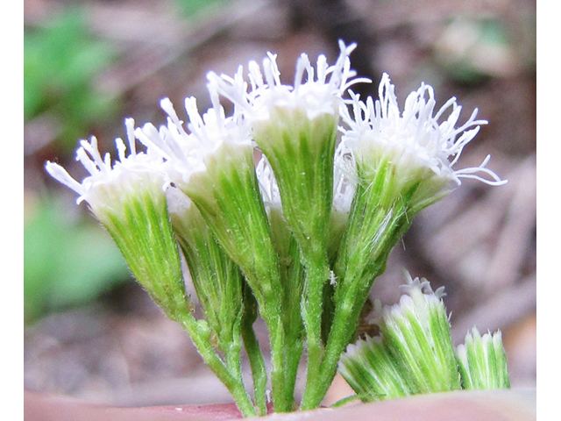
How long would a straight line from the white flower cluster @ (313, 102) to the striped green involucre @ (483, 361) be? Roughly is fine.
12 mm.
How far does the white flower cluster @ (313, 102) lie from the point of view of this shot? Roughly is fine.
33 mm.
